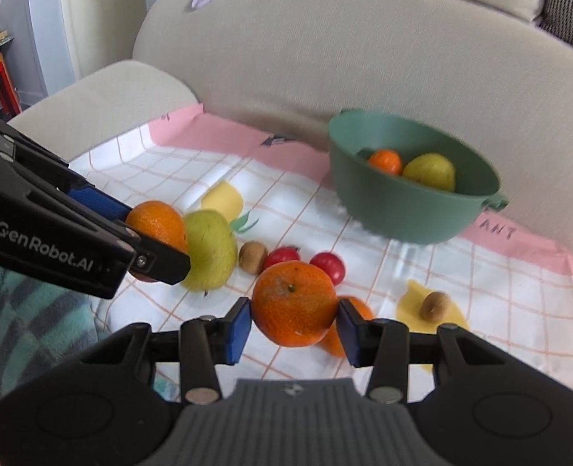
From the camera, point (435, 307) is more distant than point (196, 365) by 16.4 cm.
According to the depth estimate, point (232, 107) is 51.7 cm from the camera.
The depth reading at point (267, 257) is 27.2 cm.
